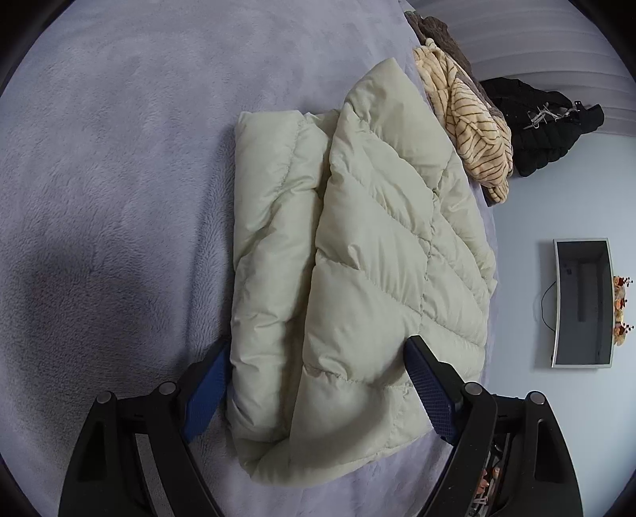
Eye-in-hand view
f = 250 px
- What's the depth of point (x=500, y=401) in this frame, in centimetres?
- 6.3 centimetres
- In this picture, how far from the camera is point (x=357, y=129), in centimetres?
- 11.4 centimetres
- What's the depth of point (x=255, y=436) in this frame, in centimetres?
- 9.1 centimetres
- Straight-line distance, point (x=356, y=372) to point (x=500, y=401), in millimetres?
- 62 millimetres
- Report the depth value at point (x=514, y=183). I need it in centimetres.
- 130.9 centimetres
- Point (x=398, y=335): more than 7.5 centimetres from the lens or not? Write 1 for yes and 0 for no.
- 1
